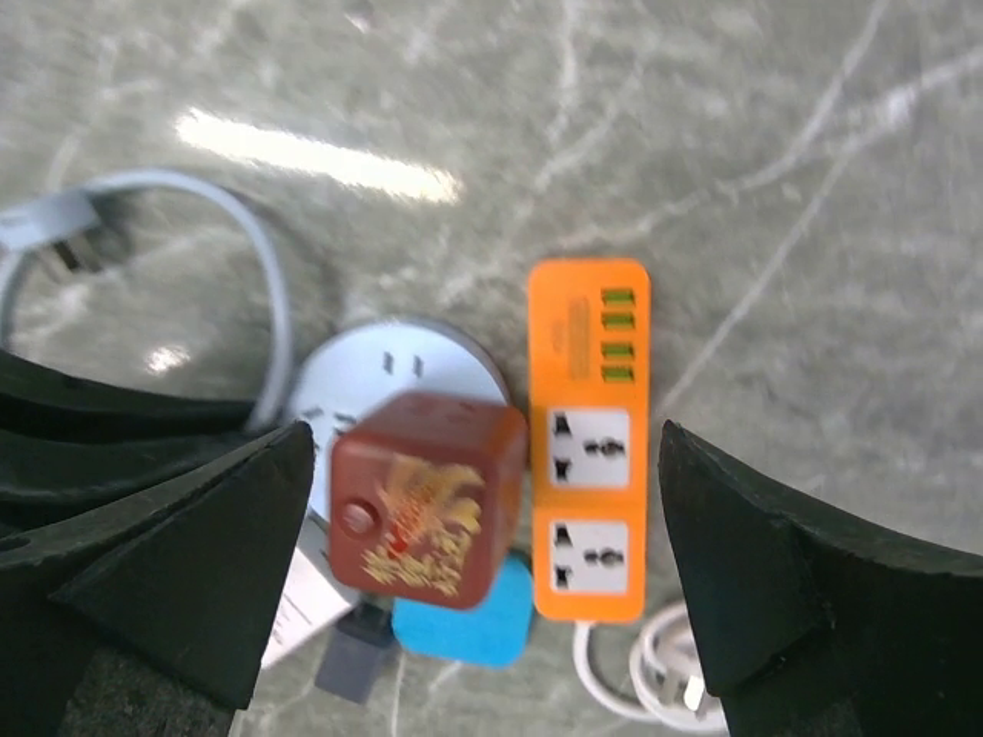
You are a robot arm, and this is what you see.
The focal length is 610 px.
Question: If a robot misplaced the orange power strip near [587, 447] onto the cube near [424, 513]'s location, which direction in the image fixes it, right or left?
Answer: right

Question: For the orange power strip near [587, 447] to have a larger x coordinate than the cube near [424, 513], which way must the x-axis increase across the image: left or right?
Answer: right

